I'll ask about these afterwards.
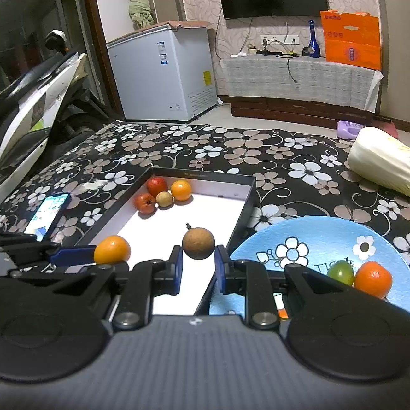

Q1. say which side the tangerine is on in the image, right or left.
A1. Left

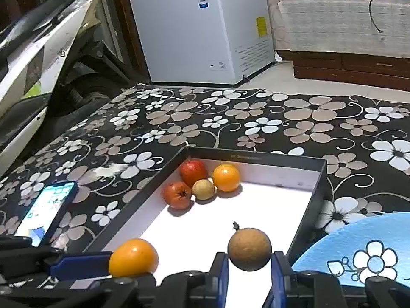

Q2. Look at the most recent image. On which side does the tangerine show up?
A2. Left

